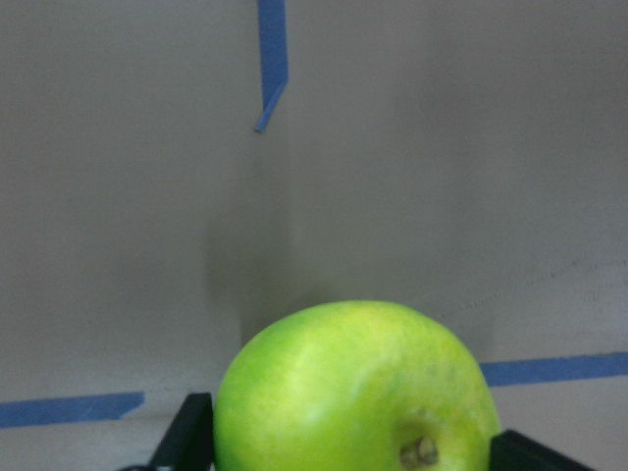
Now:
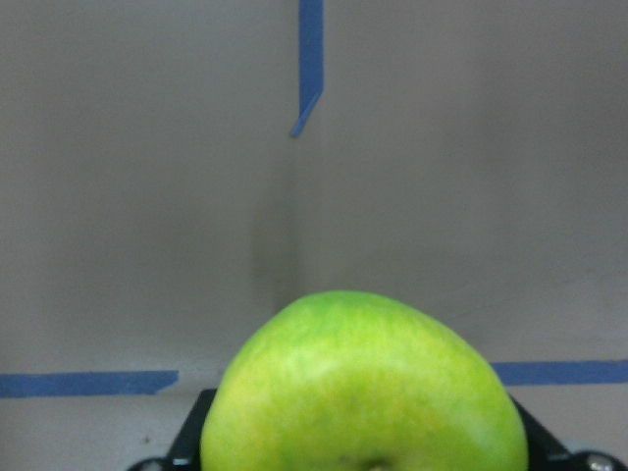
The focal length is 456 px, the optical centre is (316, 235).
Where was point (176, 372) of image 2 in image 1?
[141, 393]
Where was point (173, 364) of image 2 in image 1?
[137, 385]
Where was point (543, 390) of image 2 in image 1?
[532, 388]
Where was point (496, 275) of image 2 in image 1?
[480, 271]
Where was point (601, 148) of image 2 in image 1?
[584, 133]
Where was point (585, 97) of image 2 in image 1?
[566, 79]
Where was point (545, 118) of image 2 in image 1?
[525, 103]
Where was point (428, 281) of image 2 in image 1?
[409, 281]
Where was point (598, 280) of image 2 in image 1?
[585, 271]
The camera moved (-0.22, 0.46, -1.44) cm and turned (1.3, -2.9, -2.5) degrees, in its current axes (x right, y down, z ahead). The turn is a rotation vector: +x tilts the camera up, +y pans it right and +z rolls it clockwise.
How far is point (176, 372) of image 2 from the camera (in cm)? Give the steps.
Match in image 1: (141, 393)
Lens distortion: small
With the camera's turn undone = (141, 393) rotated by (-1.3, 2.9, 2.5) degrees = (159, 394)
Parallax in y = 394 - 372 = 22 px
Pixels from centre = 394 - 235 = 159 px
Depth = (focal length × move down - pixels from centre × move ahead) / parallax = (456 × 0.46 - 159 × (-1.44)) / 22 = (209.76 - (-228.96)) / 22 = 438.72 / 22 = 19.9 cm
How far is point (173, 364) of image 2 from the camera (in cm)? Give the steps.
Match in image 1: (137, 385)
Lens distortion: small
With the camera's turn undone = (137, 385) rotated by (-1.3, 2.9, 2.5) degrees = (155, 386)
Parallax in y = 386 - 364 = 22 px
Pixels from centre = 386 - 235 = 151 px
Depth = (focal length × move down - pixels from centre × move ahead) / parallax = (456 × 0.46 - 151 × (-1.44)) / 22 = (209.76 - (-217.44)) / 22 = 427.2 / 22 = 19.4 cm
